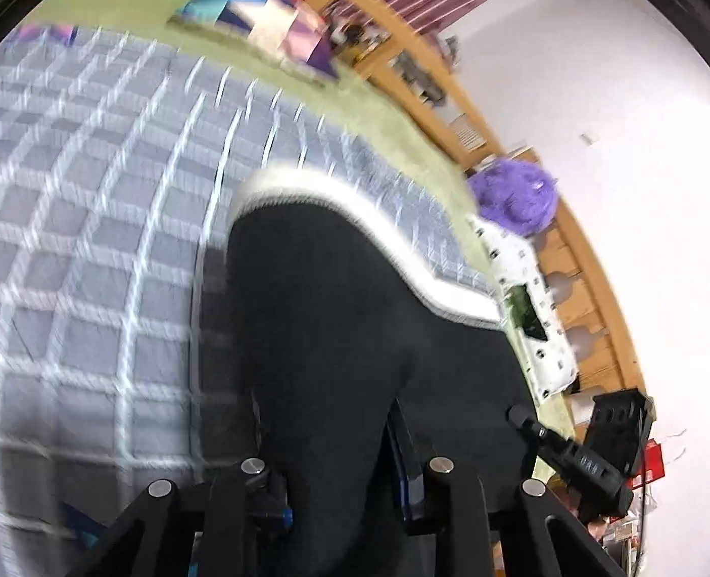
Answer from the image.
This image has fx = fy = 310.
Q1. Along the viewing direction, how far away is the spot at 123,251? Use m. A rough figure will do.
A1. 0.15 metres

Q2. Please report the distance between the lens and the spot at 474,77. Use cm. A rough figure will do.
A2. 172 centimetres

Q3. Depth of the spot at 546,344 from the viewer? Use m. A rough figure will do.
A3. 0.81 metres

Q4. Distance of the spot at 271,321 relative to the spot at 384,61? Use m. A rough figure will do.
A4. 1.04 metres

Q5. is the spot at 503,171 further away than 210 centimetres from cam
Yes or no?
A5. no

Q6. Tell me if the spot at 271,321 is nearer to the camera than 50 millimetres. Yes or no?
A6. no

